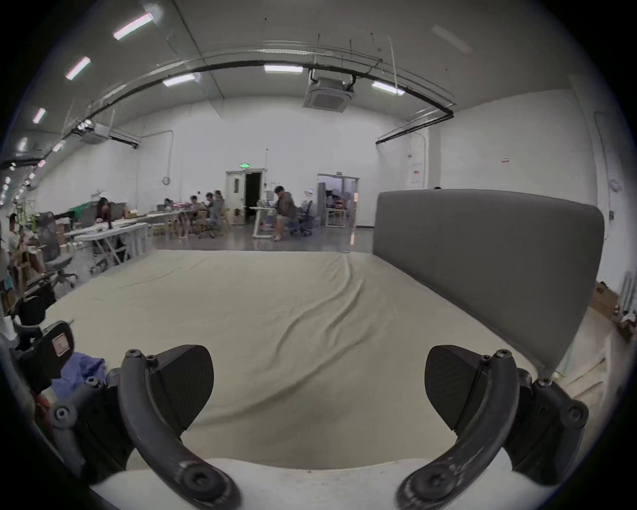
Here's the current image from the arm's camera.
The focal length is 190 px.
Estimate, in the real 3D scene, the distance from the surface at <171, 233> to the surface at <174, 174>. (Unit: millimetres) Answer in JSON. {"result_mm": 3482}
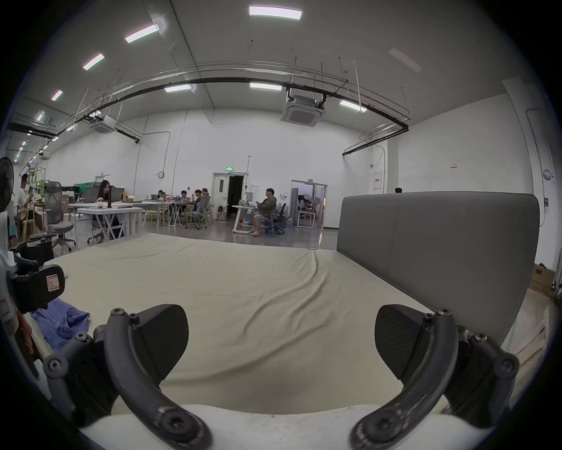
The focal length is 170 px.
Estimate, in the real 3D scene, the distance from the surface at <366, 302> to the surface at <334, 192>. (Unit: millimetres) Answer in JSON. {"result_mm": 7479}
